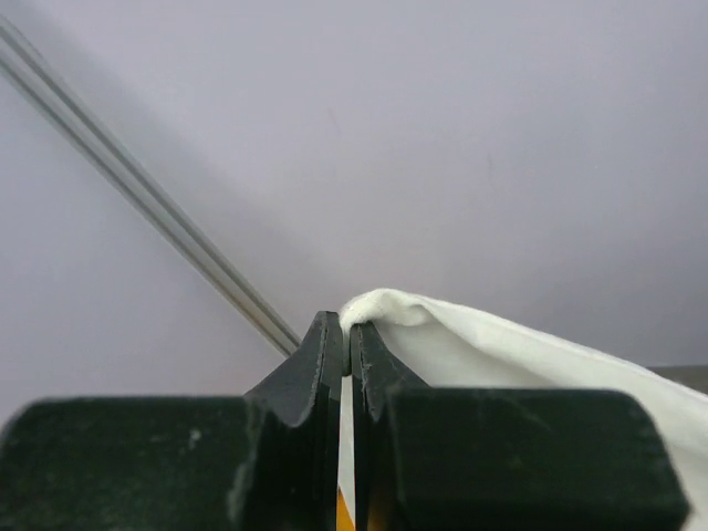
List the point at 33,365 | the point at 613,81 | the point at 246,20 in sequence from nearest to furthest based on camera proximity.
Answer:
the point at 613,81 < the point at 246,20 < the point at 33,365

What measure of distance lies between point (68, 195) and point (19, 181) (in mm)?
44

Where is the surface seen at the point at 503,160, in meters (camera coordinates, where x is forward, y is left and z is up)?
(0.409, -0.140, 0.101)

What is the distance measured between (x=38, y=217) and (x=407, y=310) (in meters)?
0.451

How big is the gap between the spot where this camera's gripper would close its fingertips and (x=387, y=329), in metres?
0.018

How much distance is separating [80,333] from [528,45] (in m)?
0.501

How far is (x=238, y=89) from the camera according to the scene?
0.414 meters

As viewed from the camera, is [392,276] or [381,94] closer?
[381,94]

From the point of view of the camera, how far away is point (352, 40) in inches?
14.16

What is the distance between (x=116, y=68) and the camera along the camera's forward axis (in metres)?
0.425

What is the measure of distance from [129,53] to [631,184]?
486 millimetres

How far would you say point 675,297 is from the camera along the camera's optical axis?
19.07 inches

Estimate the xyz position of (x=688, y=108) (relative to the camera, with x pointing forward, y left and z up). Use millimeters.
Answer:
(339, -263, 125)

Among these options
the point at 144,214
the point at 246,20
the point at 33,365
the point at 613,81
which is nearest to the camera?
the point at 613,81

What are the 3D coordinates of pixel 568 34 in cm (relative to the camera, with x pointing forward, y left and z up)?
(32.1, -15.9, 17.4)

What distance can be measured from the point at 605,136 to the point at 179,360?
0.532 metres

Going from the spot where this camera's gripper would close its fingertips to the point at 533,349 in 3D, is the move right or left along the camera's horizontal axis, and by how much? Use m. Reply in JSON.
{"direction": "right", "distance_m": 0.068}

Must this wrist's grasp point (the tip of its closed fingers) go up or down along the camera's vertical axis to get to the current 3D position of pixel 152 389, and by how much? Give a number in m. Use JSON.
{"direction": "down", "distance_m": 0.128}

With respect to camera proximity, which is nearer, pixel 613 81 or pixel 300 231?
pixel 613 81

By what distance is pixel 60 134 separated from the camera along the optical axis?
1.513ft

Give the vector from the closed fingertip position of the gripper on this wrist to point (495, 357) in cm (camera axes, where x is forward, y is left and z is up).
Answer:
(1.2, -5.5, -1.5)

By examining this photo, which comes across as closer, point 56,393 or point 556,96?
point 556,96

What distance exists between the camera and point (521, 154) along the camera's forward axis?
15.71 inches

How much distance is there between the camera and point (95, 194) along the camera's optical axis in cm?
48.9

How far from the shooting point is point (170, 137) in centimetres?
47.3

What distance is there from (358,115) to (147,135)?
0.800ft

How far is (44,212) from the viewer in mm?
445
